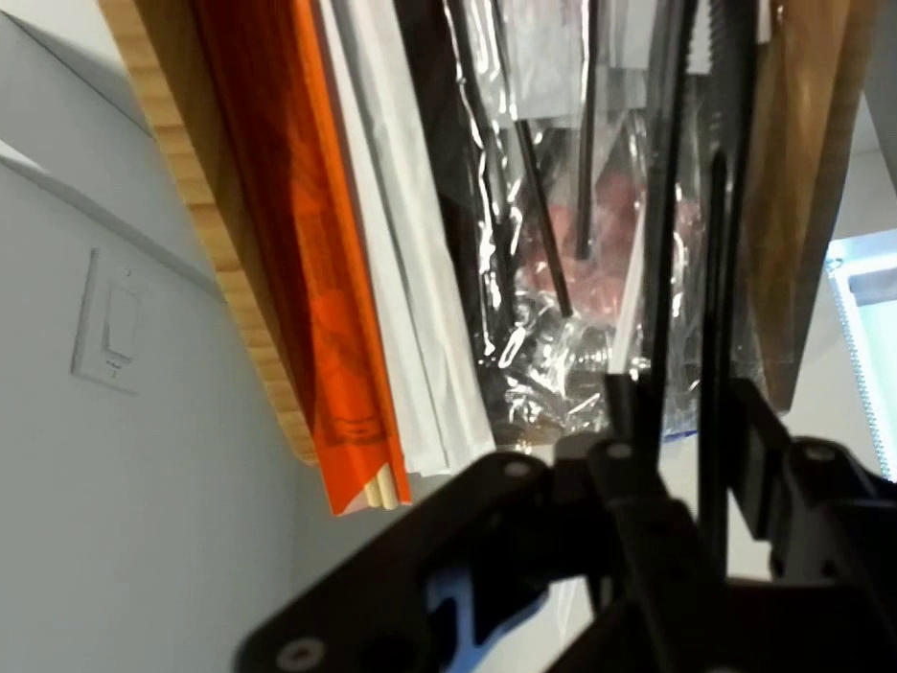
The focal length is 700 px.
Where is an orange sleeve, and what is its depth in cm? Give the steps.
Position in the image: (313, 259)
Edges: (261, 259), (360, 239)
Apparent span = √((360 - 261)² + (259 - 239)²) = 101 px
Real span ≈ 2.9 cm
Depth = focal length × real span / apparent span = 700 × 2.9 / 101 = 20.1 cm
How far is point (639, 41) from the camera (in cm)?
19.0
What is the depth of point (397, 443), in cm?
23.5
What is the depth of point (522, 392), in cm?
23.0
